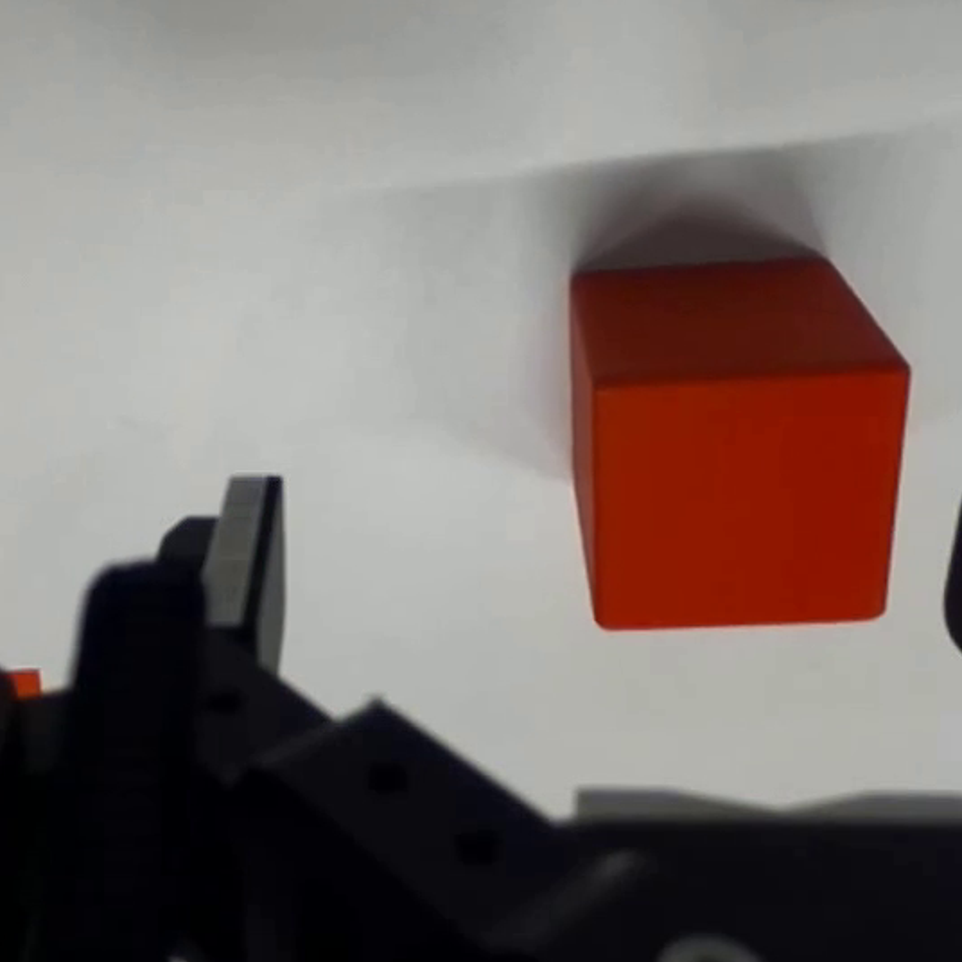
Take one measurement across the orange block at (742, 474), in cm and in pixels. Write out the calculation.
True size ≈ 7.0 cm
Edge pixels: (736, 255), (747, 624)
Apparent size = √((747 - 736)² + (624 - 255)²) = 369 px
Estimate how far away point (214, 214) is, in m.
0.24
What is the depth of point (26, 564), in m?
0.28
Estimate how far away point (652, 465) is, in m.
0.20
